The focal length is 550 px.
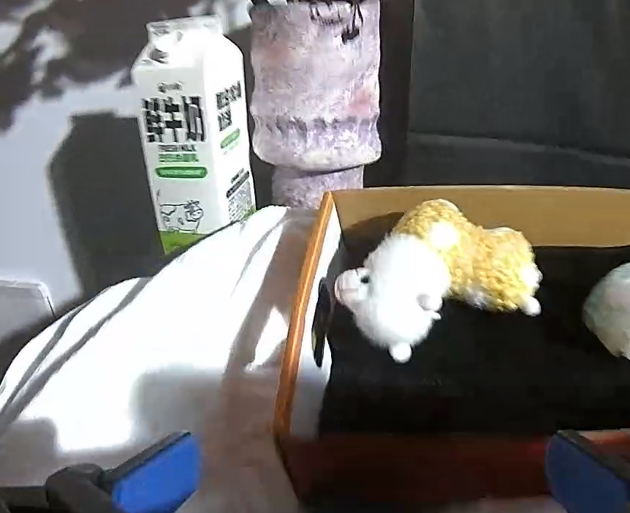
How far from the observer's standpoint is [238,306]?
365 mm

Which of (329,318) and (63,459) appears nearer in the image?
(63,459)

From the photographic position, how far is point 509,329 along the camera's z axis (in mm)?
345

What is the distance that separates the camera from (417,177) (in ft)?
1.560

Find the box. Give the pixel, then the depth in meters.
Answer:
(308, 279), 0.336 meters

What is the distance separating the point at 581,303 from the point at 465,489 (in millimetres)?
180

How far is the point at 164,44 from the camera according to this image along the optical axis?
16.54 inches

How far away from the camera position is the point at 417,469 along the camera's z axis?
23.9 cm

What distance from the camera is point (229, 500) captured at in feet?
0.893

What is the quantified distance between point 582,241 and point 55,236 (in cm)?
72.1

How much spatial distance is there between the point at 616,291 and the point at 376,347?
0.525ft

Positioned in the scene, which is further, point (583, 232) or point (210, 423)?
point (583, 232)

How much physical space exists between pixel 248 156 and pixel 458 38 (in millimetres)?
225

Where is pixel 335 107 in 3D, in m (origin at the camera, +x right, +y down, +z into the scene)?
(0.015, -0.127, 0.458)

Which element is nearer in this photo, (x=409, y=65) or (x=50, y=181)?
(x=409, y=65)

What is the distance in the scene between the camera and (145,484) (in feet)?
0.353

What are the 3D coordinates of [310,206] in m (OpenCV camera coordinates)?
(-0.004, -0.048, 0.517)

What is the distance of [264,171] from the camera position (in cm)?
54.5
